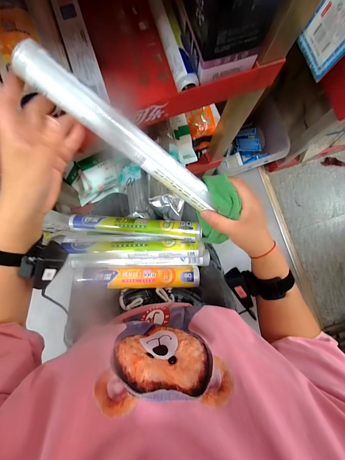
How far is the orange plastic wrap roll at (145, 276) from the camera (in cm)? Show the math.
Edges: (77, 278), (199, 277)
Actual size ≈ 25.4 cm
Size in the image = √((199 − 77)² + (278 − 277)²) = 122 px
Focal length ≈ 220 px
Distance = focal length × actual size / size in the image = 220 × 25.4 / 122 = 45.8 cm
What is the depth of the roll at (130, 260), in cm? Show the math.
Edges: (70, 263), (209, 258)
Actual size ≈ 29.6 cm
Size in the image = √((209 − 70)² + (263 − 258)²) = 139 px
Distance = focal length × actual size / size in the image = 220 × 29.6 / 139 = 46.8 cm
